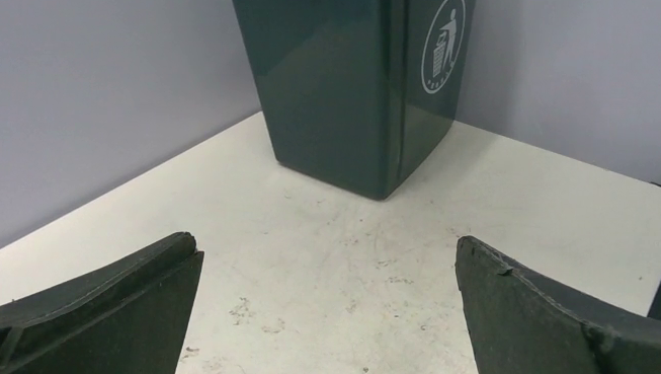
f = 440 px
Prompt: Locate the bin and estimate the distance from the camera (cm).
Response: <348, 66>, 50.8 cm

